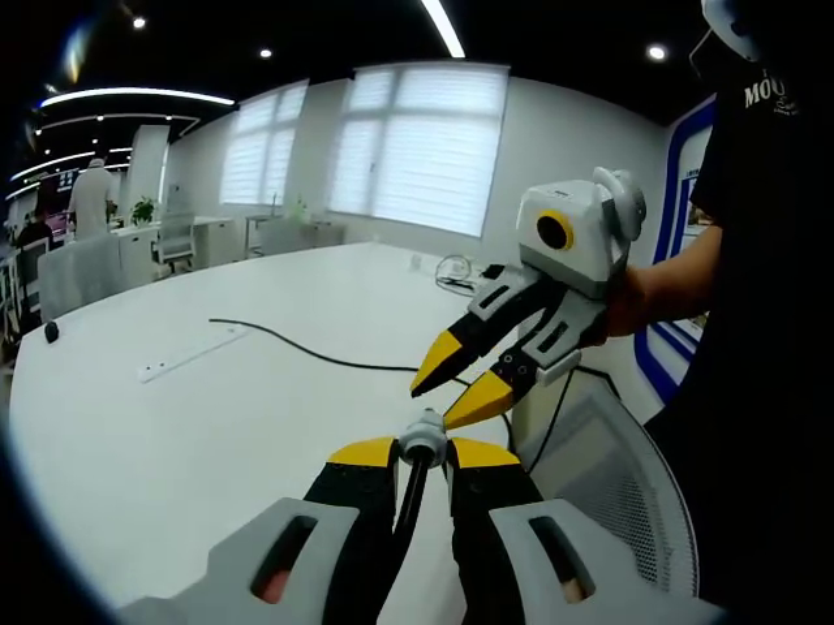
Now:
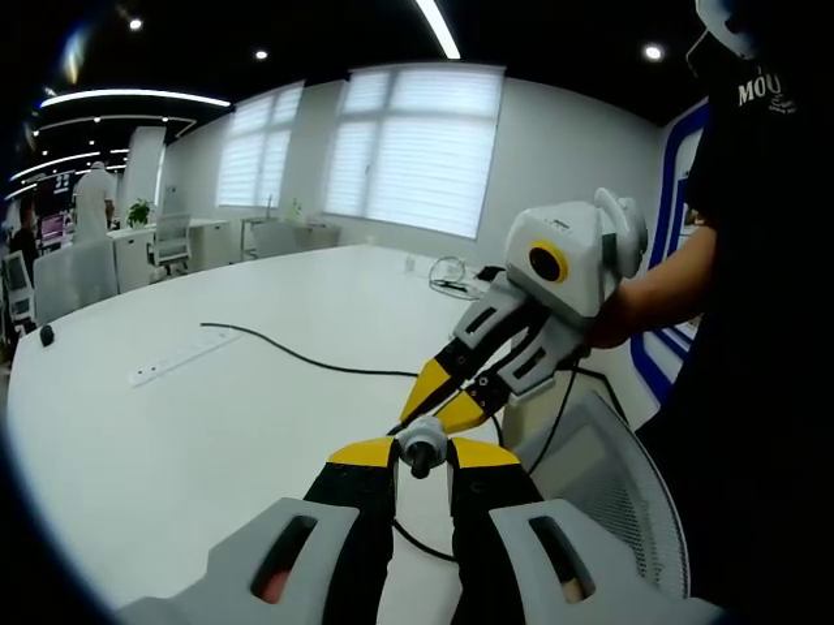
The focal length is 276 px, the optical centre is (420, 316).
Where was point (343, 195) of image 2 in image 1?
[348, 194]
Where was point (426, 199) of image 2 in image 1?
[431, 198]
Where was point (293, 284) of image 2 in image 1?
[300, 281]
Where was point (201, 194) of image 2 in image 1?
[205, 192]
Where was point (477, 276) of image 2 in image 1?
[483, 274]
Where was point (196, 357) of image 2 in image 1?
[203, 352]
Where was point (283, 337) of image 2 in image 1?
[291, 333]
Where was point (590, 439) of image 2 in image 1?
[600, 431]
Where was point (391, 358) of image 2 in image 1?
[400, 354]
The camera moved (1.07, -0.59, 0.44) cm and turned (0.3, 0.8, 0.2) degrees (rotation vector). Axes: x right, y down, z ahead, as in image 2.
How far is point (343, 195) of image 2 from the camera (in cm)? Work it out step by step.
Match in image 1: (348, 194)
Lens distortion: too large to triangulate
Estimated depth ~ 263.9 cm
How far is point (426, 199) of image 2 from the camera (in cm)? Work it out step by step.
Match in image 1: (431, 198)
Lens distortion: small
Corrected for the turn = (431, 198) rotated by (-0.3, -0.8, -0.2) degrees = (427, 200)
Parallax in x = 427 - 426 = 1 px, too small to triangulate
Estimated depth ~ 237.3 cm
